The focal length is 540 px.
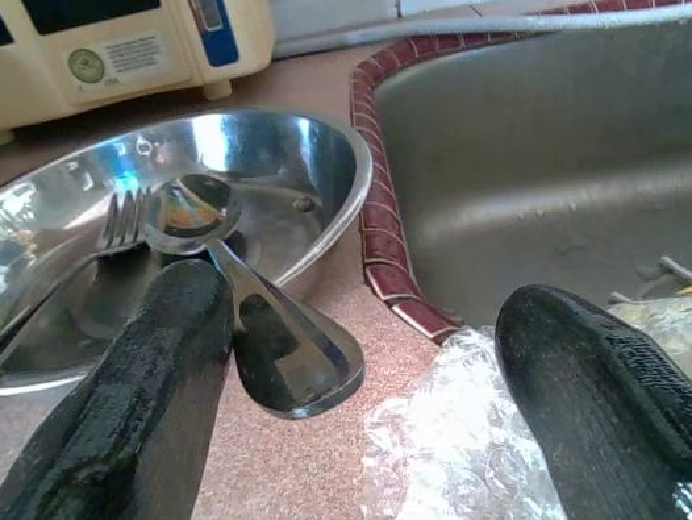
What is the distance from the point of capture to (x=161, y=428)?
6.2 cm

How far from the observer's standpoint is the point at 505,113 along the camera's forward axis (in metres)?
0.406

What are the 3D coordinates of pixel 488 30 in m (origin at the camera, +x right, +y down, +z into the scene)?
(0.101, -0.163, 0.380)

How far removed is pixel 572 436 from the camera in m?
0.076

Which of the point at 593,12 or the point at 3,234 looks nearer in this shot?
the point at 3,234

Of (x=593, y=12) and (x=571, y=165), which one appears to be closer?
(x=593, y=12)

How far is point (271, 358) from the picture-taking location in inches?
3.49

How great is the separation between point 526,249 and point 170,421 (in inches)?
15.45

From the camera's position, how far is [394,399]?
0.135 meters

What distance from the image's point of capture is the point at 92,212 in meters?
0.221

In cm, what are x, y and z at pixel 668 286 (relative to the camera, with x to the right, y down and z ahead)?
(22.5, 1.8, 37.1)

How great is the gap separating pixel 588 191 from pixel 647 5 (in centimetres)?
13.8

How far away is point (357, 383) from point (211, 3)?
0.274m

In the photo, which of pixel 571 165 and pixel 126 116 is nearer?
pixel 126 116

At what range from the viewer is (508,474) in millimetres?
103

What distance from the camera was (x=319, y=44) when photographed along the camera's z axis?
1.318 feet

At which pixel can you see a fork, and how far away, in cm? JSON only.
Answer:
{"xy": [116, 221], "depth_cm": 21.5}

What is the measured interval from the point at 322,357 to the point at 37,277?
0.529 feet
